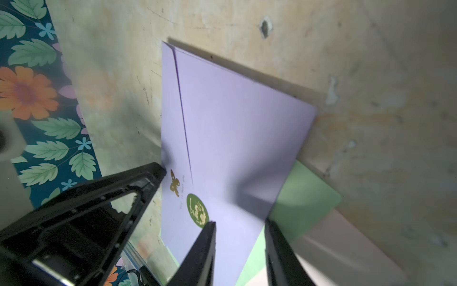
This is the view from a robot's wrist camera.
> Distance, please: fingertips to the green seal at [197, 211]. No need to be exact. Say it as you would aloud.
Six centimetres.
